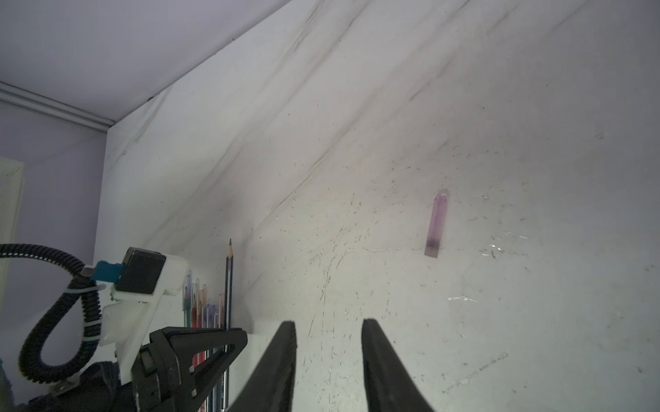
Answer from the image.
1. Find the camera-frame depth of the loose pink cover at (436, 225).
about 19.1 cm
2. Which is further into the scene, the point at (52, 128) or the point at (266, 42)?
the point at (52, 128)
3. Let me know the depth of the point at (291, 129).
about 28.6 cm
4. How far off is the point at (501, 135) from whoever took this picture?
about 17.9 cm
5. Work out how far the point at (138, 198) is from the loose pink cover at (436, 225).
about 54.8 cm
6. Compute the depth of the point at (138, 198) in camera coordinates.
about 46.9 cm
